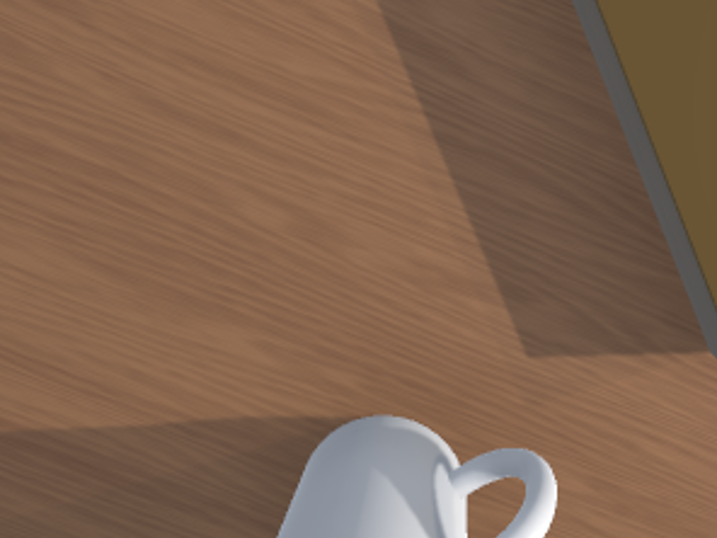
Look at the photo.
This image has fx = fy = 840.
How far back from the lens is the spot at (398, 107)? Tell me briefly.
Answer: About 31.2 cm from the camera.
What depth would a depth sensor at the camera report for the spot at (226, 66)? Tell me briefly.
Answer: 31.7 cm from the camera.
Judging from the image, how far is the spot at (677, 454) from the spot at (587, 451)? Tell me briefly.
Answer: Roughly 3.6 cm.
For the log: distance between the spot at (132, 88) and the spot at (224, 207)? Tell me briefly.
Answer: About 5.5 cm, straight-line.
Say the depth of the spot at (679, 461). Tell me briefly.
Answer: Estimated at 32.7 cm.
the spot at (587, 451) further than 71 cm from cam
Answer: no
Find the real distance, not the image one, between the spot at (398, 107) and the spot at (679, 461). Tell me briefly.
Answer: Around 17.8 cm, point to point.
Checking: how far is the spot at (224, 207) from my camera right now? Tell me briefly.
Answer: Looks like 32.8 cm.
